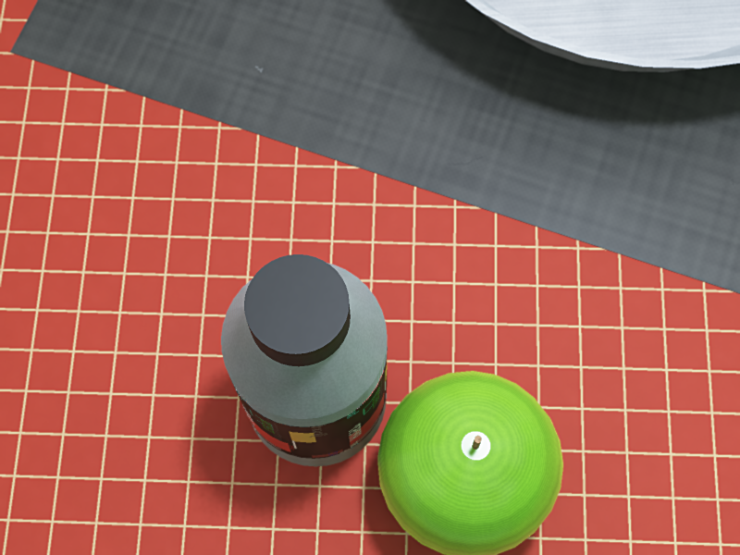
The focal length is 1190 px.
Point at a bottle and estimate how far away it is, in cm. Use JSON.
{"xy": [308, 359], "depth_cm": 33.9}
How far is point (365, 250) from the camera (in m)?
0.460
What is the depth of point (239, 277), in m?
0.457
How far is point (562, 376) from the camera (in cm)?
44.2
